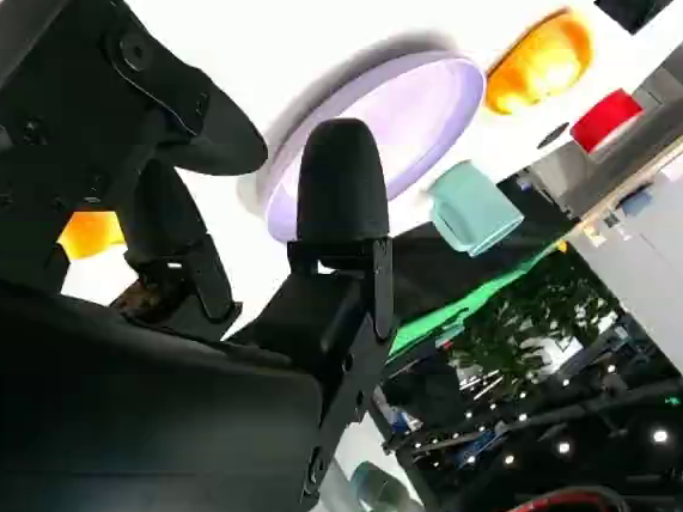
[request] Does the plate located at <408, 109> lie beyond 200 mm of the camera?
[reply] yep
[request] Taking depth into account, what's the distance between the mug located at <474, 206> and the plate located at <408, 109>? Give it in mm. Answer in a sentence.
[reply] From the mug located at <474, 206> to the plate located at <408, 109> it is 220 mm.
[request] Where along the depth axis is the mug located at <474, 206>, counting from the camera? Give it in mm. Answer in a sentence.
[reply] Measured from the camera, the mug located at <474, 206> is 547 mm away.
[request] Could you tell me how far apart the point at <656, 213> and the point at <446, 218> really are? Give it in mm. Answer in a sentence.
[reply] As the crow flies, the point at <656, 213> to the point at <446, 218> is 1924 mm.
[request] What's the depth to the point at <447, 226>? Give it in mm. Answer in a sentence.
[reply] The estimated depth of the point at <447, 226> from the camera is 561 mm.
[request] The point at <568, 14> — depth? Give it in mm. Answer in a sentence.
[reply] The camera is separated from the point at <568, 14> by 370 mm.
